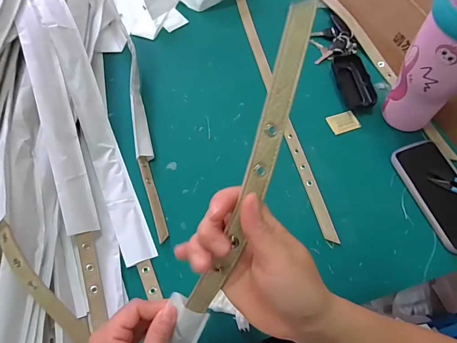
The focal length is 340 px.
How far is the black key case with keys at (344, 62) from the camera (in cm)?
60.4
